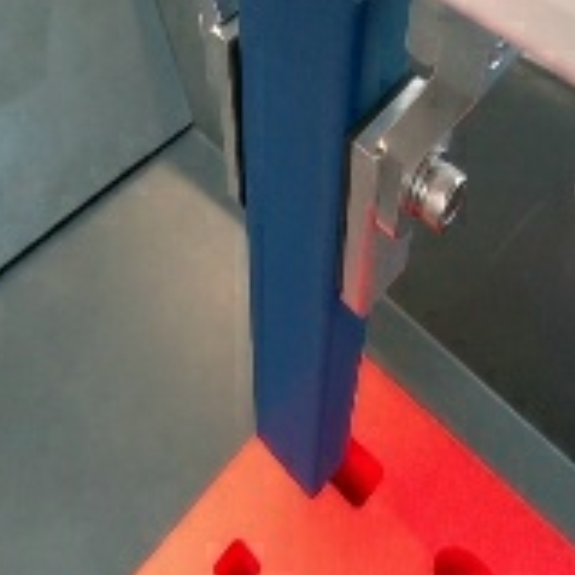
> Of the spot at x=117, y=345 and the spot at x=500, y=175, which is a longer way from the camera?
The spot at x=117, y=345.
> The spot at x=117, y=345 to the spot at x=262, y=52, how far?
Approx. 0.311 metres.
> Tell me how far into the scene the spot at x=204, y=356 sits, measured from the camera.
Approx. 0.395 metres.
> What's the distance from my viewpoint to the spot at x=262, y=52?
Approx. 0.122 metres.
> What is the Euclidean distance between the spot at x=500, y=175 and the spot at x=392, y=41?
Approx. 0.248 metres.
